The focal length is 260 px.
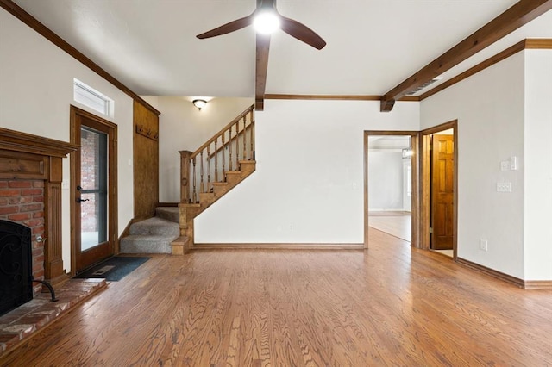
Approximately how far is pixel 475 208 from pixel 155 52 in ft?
15.0

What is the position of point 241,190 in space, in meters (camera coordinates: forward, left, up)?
(4.67, 0.62, -0.13)

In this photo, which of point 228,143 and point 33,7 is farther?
point 228,143

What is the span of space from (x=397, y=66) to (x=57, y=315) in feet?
15.1

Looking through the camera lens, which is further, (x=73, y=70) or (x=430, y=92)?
(x=430, y=92)

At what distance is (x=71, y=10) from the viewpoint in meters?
2.39

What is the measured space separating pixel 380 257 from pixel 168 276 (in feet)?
10.3

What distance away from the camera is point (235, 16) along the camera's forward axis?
2449 mm

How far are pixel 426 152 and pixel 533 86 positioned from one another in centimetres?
188

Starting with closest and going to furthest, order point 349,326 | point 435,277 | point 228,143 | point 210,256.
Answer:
1. point 349,326
2. point 435,277
3. point 210,256
4. point 228,143

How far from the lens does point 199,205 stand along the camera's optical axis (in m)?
4.64

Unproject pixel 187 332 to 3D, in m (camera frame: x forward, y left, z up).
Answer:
(2.06, 0.69, -1.17)

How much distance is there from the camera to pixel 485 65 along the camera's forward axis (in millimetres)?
3373

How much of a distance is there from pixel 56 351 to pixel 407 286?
3245 mm

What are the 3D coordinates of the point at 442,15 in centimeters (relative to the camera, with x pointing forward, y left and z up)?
(242, -153, 156)

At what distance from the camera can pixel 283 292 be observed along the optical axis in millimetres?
2803

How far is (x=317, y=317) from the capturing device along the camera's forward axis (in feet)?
7.50

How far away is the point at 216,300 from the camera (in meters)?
2.62

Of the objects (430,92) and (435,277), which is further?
(430,92)

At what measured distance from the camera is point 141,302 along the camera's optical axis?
257 centimetres

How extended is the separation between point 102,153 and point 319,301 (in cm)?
365

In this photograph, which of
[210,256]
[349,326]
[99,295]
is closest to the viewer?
[349,326]

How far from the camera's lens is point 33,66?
2.58m
